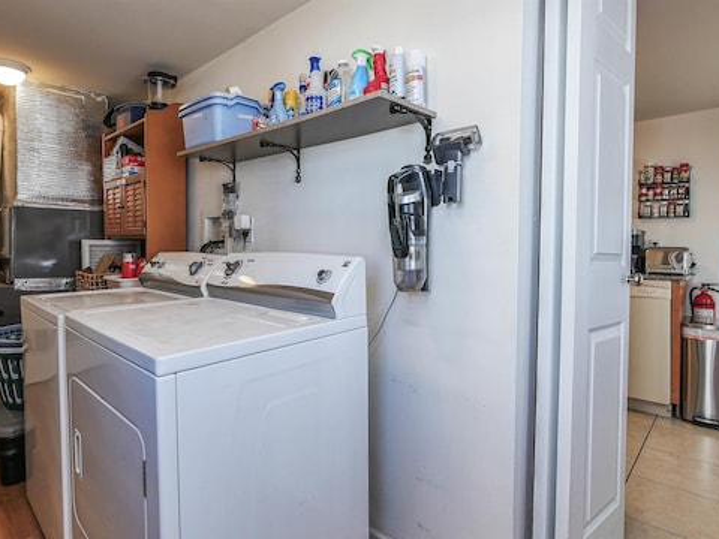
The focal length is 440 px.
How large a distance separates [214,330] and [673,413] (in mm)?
3290

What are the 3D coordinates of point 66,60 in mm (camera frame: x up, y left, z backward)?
(1250, 1755, -2535)

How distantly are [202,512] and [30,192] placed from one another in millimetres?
2763

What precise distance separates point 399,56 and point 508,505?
148 cm

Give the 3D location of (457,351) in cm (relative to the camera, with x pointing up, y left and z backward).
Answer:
(-27, -32, -150)

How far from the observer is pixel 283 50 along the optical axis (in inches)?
82.9

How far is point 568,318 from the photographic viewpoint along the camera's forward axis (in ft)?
4.38

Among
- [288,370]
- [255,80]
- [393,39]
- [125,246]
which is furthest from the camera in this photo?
[125,246]

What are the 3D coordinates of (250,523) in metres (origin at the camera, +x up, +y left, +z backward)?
(-0.62, 0.27, -1.06)

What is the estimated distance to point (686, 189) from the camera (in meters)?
3.76

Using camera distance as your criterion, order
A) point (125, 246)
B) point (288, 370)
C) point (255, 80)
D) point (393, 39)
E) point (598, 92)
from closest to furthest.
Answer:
point (288, 370), point (598, 92), point (393, 39), point (255, 80), point (125, 246)

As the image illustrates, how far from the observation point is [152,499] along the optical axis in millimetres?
919

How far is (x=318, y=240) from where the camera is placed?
6.36 ft

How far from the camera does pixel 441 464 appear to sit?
1.55 meters

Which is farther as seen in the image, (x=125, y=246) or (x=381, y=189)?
(x=125, y=246)

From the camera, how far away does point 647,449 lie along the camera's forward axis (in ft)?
8.58

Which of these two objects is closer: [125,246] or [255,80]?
[255,80]

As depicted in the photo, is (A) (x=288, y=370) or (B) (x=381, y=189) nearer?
(A) (x=288, y=370)

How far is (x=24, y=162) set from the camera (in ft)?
8.95

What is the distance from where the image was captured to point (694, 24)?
2.36 m

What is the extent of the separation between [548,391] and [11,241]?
3.19 m

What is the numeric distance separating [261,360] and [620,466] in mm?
1413

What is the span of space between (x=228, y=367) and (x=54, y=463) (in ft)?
3.31
